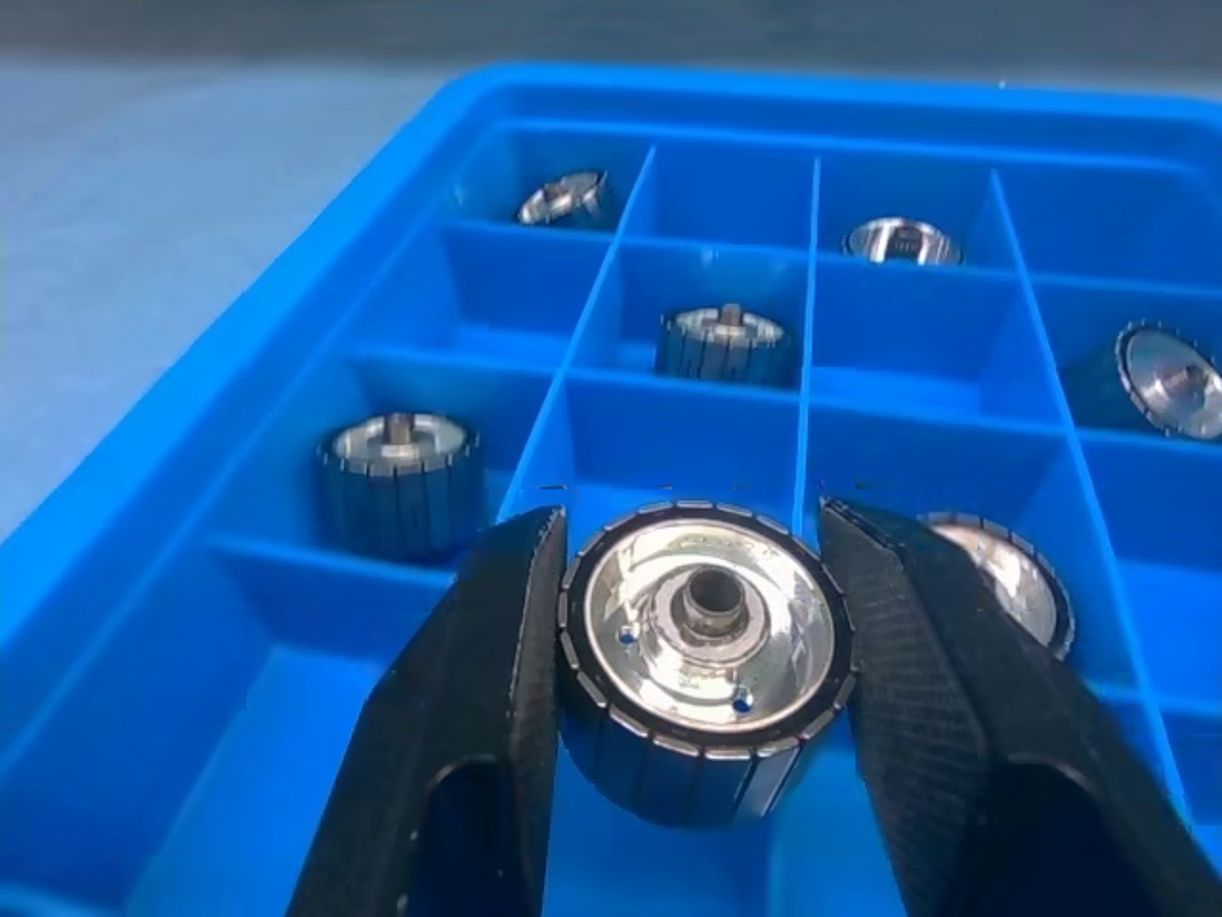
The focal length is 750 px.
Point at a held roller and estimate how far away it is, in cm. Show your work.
Position in the image: (703, 652)
Endpoints: (705, 503), (705, 826)
Apparent span = 826 − 503 = 323 px
Physical span ≈ 4.2 cm
Distance = focal length × physical span / apparent span = 750 × 4.2 / 323 = 9.8 cm
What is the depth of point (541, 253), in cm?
19.7
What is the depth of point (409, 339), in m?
0.19
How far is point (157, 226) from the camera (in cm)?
28.2
